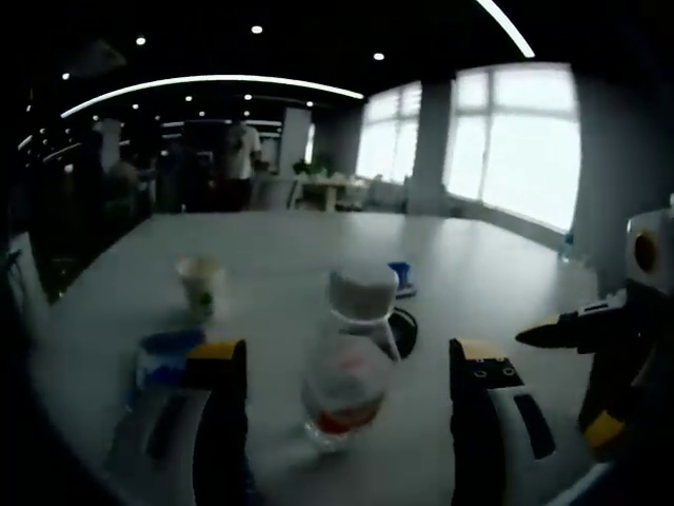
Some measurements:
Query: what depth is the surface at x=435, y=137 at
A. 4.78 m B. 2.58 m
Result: B
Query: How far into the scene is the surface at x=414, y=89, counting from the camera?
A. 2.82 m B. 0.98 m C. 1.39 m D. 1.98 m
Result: A
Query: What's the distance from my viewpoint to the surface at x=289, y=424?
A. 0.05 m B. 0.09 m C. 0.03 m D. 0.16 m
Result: D
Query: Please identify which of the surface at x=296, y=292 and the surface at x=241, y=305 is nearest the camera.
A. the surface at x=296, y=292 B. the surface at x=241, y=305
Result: B
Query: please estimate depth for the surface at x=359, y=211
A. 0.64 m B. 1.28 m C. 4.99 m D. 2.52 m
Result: D
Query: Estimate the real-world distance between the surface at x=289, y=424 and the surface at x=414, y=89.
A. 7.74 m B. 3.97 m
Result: B
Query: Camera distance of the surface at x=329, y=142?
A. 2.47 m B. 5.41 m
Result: B
